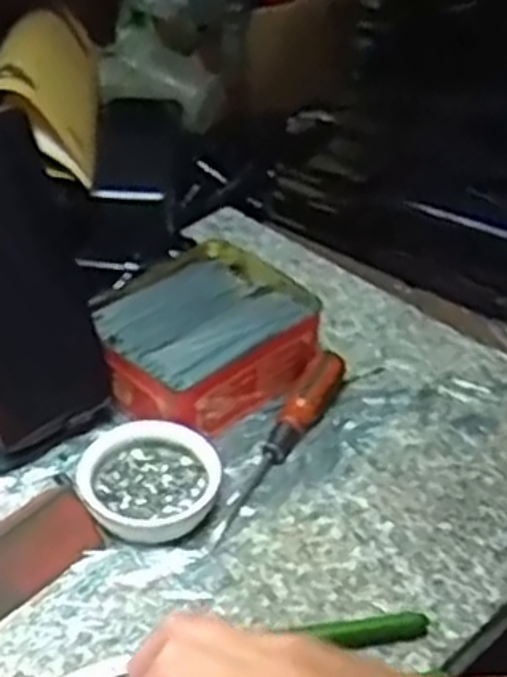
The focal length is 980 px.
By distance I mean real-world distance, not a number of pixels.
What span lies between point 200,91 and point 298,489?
40.7 centimetres

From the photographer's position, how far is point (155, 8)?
0.849 m

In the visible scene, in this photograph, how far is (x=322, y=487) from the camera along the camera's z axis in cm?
54.8

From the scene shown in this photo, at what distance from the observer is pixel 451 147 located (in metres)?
0.801

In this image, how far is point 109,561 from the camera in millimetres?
496

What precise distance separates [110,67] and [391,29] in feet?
0.774

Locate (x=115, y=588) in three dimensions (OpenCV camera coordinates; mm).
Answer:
(-70, 127, 485)

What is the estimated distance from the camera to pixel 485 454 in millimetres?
573

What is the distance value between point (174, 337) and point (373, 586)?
19.3cm

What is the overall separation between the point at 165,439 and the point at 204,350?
2.42 inches

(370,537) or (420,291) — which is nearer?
(370,537)

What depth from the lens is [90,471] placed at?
524mm

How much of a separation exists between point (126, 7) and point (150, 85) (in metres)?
0.076

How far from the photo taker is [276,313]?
1.974ft

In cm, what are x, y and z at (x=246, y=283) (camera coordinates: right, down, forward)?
(-0.6, -3.3, 64.4)

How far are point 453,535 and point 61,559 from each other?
209mm

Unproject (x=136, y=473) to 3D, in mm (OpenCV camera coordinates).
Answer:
(-65, 75, 536)

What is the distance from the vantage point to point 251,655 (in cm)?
34.9

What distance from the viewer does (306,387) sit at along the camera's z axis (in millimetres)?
587
